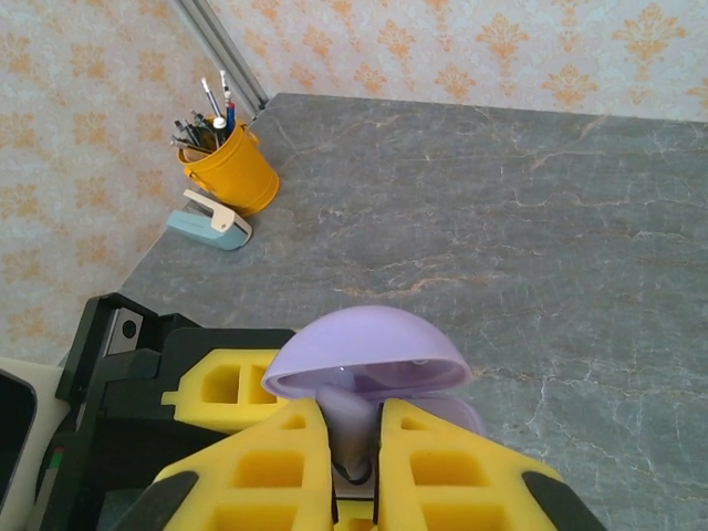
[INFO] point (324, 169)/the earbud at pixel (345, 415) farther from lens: Point (324, 169).
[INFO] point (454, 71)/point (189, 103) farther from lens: Point (189, 103).
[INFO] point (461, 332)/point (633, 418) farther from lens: Point (461, 332).
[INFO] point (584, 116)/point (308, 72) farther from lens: Point (308, 72).
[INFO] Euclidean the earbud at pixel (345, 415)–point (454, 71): 562 millimeters.
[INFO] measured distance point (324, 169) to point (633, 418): 475 millimeters.
